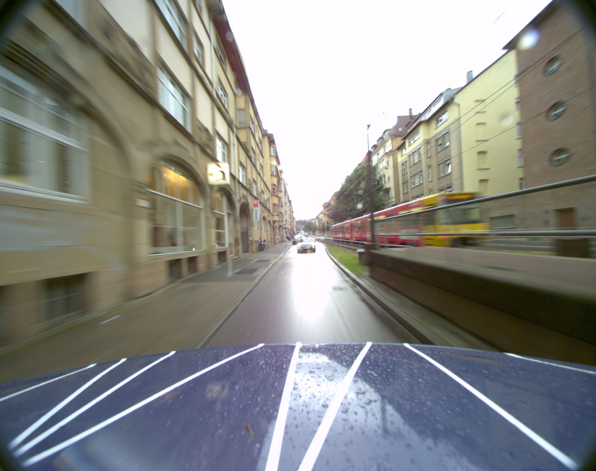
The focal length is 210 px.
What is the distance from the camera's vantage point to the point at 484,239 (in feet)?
32.9

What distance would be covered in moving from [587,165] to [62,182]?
25.7 meters

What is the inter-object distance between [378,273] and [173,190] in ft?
30.0

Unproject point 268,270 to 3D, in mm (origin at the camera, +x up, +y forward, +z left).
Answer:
(-1505, 9621, 1411)

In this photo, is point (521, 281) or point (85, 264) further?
point (85, 264)

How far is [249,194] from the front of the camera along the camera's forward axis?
59.6ft

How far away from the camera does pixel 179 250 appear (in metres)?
8.99

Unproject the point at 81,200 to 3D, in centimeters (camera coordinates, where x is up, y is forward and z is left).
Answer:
(75, 422, 440)

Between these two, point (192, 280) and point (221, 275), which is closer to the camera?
point (192, 280)

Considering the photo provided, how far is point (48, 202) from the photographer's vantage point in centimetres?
371

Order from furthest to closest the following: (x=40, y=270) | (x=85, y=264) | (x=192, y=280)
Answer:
1. (x=192, y=280)
2. (x=85, y=264)
3. (x=40, y=270)

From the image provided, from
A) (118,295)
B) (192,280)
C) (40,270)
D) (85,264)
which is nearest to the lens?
(40,270)

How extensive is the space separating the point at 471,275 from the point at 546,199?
67.7 ft

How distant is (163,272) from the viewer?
21.2 ft

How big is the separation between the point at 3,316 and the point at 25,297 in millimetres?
300

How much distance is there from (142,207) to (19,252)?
252 centimetres

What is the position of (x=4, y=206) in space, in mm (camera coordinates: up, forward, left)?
(453, 3037, 4275)

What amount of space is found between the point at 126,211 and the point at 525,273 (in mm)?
7942

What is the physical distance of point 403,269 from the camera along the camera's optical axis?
13.6ft

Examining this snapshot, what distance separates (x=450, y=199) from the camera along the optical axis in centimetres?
1038

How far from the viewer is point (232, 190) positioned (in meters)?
13.3

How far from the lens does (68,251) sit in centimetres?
385

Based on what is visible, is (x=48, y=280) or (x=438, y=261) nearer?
(x=48, y=280)
